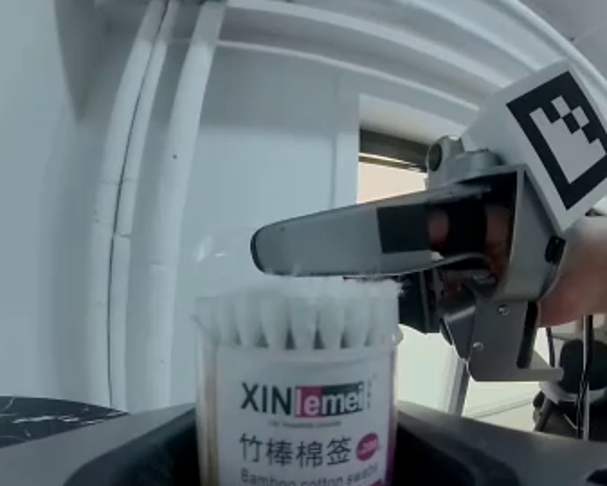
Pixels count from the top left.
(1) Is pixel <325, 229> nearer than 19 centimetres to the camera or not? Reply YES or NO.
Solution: YES.
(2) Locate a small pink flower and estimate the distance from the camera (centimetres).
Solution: Not in view.
